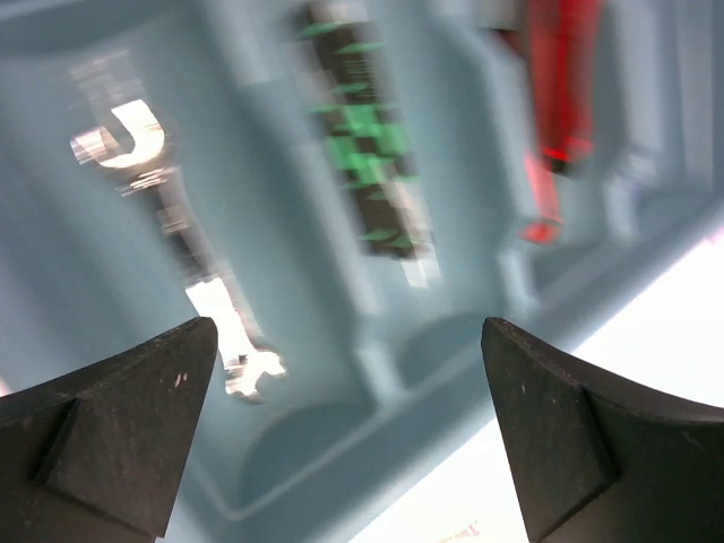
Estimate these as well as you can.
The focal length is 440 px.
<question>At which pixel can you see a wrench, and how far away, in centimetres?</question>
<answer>x=170, y=215, 23.7 cm</answer>
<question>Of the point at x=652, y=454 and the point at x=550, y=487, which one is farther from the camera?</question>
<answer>The point at x=550, y=487.</answer>
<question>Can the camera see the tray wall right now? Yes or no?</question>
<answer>Yes.</answer>
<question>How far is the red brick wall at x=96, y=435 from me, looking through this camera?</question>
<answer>I can't answer that: there isn't a red brick wall in the photo.</answer>
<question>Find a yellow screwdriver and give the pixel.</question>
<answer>I can't see the yellow screwdriver here.</answer>
